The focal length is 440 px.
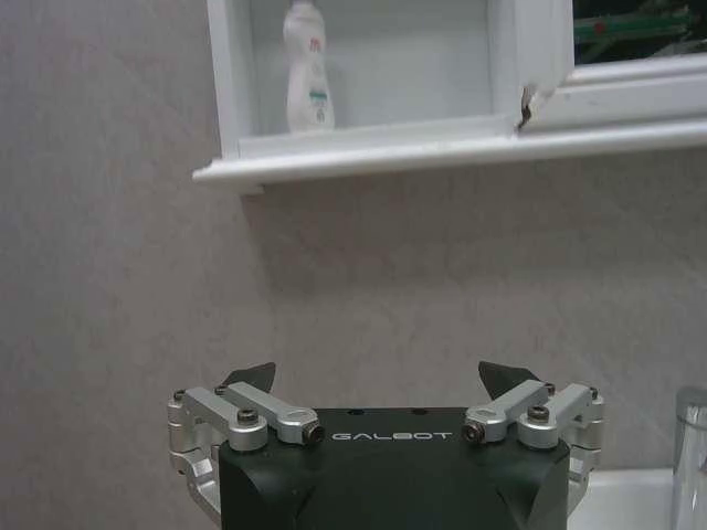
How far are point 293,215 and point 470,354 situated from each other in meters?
0.267

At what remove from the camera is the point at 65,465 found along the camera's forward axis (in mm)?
568

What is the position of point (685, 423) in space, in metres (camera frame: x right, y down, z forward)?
(0.327, 0.151, 0.426)

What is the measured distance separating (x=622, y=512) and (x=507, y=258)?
1.047ft

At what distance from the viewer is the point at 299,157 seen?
394mm

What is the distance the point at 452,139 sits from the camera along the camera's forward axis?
1.288ft

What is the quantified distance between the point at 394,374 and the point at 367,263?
13.9 centimetres

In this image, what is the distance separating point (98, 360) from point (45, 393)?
0.088 meters

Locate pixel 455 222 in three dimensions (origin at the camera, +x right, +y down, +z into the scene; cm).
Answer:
(11.6, -5.6, 50.2)

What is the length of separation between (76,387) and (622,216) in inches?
27.57

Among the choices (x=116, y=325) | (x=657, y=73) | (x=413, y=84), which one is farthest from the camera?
(x=116, y=325)

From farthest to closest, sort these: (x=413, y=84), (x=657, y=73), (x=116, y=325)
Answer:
(x=116, y=325), (x=413, y=84), (x=657, y=73)

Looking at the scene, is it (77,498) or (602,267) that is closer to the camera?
(602,267)

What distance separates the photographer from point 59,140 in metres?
0.527

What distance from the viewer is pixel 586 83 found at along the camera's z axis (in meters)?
0.373

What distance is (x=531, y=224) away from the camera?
497 millimetres

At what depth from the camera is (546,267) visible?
0.501 m

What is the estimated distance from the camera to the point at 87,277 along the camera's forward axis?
54.1 centimetres

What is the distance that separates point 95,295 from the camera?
54.2 cm

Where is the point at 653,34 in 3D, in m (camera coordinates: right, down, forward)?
(0.276, -0.219, 0.399)

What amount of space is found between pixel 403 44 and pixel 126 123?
342mm

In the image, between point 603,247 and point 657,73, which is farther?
point 603,247

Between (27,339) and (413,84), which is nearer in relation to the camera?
(413,84)
